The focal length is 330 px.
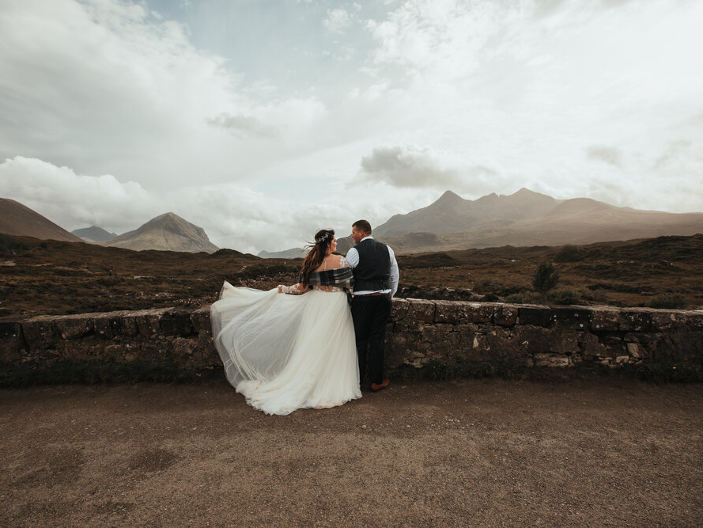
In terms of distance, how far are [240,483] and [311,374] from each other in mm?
1672

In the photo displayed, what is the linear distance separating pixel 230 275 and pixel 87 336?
1299 inches

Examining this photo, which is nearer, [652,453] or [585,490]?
[585,490]

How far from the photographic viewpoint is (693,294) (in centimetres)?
1763

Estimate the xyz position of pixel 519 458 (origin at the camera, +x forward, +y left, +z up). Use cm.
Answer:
(301, -147, -173)

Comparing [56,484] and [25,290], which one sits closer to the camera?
[56,484]

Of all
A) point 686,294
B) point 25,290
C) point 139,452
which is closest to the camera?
point 139,452

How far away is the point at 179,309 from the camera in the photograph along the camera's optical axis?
204 inches

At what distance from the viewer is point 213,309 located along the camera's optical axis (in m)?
4.85

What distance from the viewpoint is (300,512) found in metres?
2.37

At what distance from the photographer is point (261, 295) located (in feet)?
16.2

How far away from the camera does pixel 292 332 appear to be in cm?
457

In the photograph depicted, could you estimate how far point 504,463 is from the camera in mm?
2938

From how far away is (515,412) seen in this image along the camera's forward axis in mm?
3854

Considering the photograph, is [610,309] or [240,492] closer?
[240,492]

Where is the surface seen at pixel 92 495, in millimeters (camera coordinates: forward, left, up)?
(2544, 2061, -1834)

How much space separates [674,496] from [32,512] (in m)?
4.75

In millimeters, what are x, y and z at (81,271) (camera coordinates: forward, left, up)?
(37110, 31342, -886)

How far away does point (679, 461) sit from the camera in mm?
2986

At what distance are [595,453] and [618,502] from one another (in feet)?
2.17

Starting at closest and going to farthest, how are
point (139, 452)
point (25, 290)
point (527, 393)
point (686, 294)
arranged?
point (139, 452) → point (527, 393) → point (686, 294) → point (25, 290)

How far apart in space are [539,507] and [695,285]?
25776mm

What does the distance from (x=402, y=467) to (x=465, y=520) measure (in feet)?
2.15
